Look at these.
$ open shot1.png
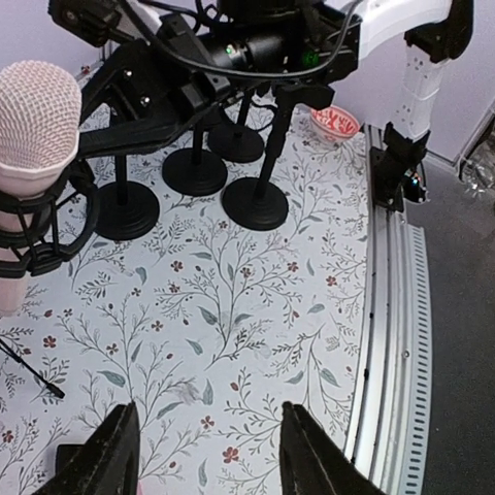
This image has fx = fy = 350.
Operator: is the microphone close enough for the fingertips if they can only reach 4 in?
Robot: Nope.
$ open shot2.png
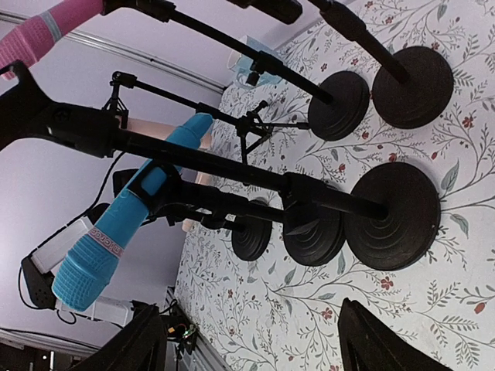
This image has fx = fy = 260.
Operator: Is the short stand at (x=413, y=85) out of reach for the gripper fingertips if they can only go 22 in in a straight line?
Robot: Nope.
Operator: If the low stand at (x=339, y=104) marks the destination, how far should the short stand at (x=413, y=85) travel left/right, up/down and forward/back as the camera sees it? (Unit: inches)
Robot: Left by 2.3 in, down by 0.0 in, forward by 3.9 in.
